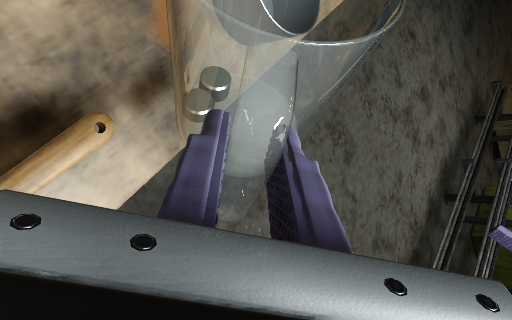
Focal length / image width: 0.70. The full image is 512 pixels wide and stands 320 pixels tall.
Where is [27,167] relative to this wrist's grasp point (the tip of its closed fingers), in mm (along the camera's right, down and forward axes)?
(-147, 16, 54)

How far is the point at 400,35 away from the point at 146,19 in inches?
112.85

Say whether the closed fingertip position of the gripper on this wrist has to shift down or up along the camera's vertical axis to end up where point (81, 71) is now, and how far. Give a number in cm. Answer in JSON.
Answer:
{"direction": "up", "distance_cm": 6.3}

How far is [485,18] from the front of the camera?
14.772 ft

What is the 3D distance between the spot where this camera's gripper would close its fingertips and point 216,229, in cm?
11.3

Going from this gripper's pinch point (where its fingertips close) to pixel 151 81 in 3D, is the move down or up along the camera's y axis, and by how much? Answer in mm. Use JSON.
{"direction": "up", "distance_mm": 64}

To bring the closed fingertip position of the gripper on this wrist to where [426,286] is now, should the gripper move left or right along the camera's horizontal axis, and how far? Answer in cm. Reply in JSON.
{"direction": "right", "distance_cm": 4.0}

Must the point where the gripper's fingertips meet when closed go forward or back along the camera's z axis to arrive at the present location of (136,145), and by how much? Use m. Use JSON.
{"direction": "forward", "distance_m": 0.148}

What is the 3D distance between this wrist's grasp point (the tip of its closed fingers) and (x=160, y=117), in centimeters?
19.0

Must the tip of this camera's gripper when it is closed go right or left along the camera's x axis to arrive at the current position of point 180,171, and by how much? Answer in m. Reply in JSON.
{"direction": "left", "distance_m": 0.020}

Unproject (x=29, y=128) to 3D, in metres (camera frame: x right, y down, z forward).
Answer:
(-0.171, -0.024, 0.274)

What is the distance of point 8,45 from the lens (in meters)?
0.265

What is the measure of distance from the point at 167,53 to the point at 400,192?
2.695m

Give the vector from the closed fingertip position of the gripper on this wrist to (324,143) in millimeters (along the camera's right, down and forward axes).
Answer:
(397, -84, 1891)

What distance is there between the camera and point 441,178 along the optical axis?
3.356 metres

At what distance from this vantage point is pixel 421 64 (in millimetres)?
3076

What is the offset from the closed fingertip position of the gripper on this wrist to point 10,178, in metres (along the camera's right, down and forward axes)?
(-0.154, 0.023, 0.048)

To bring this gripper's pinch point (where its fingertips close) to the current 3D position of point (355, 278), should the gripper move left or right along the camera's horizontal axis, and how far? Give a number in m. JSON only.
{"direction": "right", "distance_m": 0.024}

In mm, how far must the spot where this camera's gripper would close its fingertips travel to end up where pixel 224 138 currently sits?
39

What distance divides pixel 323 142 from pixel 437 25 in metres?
2.152
